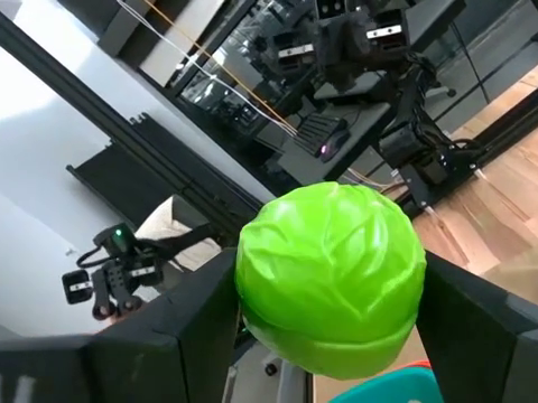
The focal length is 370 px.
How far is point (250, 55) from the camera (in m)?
3.513
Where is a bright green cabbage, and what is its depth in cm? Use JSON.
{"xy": [328, 275], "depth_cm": 8.0}
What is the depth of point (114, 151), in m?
3.110
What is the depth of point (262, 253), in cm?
8.6
